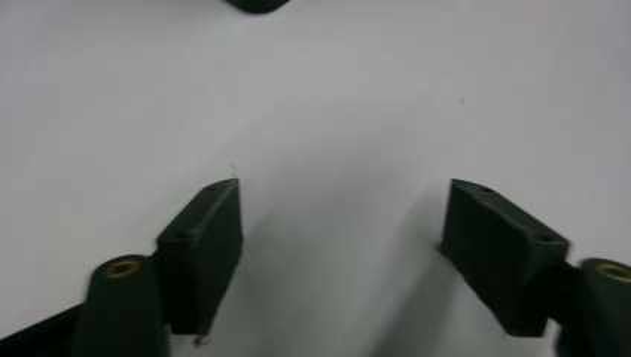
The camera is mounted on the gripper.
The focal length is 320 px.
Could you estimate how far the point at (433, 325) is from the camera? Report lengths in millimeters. 102 mm
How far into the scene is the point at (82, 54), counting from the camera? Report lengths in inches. 6.2 in
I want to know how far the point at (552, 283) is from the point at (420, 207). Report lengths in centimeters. 5.8 cm
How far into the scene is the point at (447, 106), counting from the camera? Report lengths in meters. 0.141 m
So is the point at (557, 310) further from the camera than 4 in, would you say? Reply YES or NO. NO
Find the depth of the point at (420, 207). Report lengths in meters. 0.120 m
